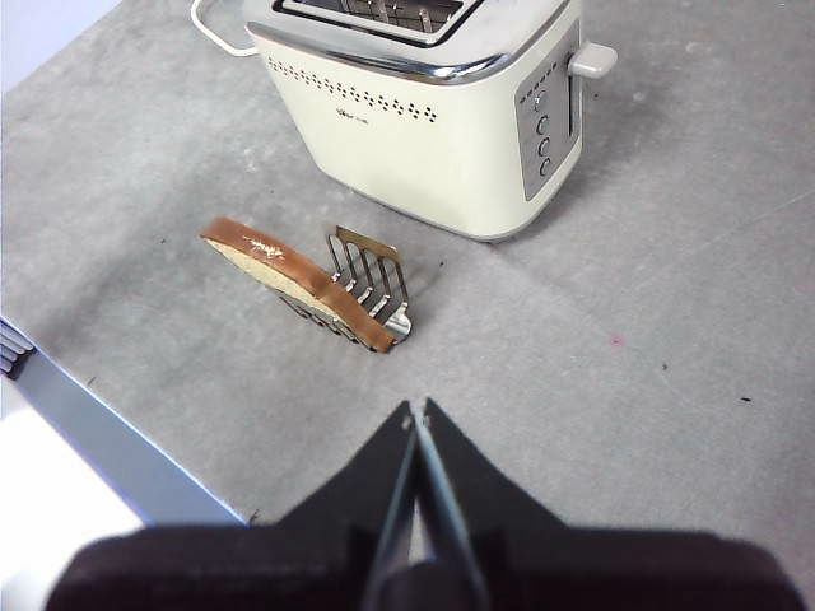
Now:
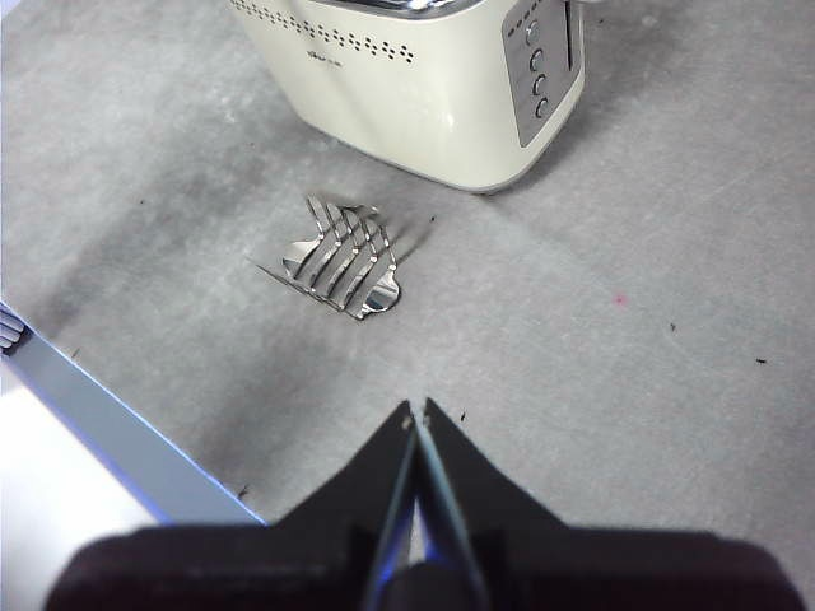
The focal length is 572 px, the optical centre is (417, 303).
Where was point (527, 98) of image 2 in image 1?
[533, 158]
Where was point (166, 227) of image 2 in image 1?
[186, 264]
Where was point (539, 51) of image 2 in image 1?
[545, 117]
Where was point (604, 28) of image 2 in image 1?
[598, 102]
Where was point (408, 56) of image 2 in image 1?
[431, 117]
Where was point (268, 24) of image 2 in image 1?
[302, 84]
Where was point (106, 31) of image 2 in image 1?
[134, 84]
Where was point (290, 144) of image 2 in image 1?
[309, 193]
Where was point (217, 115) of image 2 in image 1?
[238, 164]
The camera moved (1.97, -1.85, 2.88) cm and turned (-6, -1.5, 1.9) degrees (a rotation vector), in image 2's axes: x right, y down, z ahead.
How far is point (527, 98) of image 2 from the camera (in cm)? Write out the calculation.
Match in image 1: (533, 158)
Lens distortion: small
Without the rotation = (533, 158) rotated by (6, 1.5, -1.9) degrees = (547, 87)
Disparity in x = 547 - 527 = 20 px
Pixels from centre = 547 - 417 = 130 px
Depth = (focal length * move right - pixels from centre * move ahead) / disparity = (572 * 1.97 - 130 * 2.88) / 20 = (1126.84 - 374.4) / 20 = 752.44 / 20 = 37.6 cm
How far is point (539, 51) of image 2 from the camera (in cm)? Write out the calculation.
Match in image 1: (545, 117)
Lens distortion: small
Without the rotation = (545, 117) rotated by (6, 1.5, -1.9) degrees = (559, 42)
Disparity in x = 559 - 539 = 20 px
Pixels from centre = 559 - 417 = 142 px
Depth = (focal length * move right - pixels from centre * move ahead) / disparity = (572 * 1.97 - 142 * 2.88) / 20 = (1126.84 - 408.96) / 20 = 717.88 / 20 = 35.9 cm
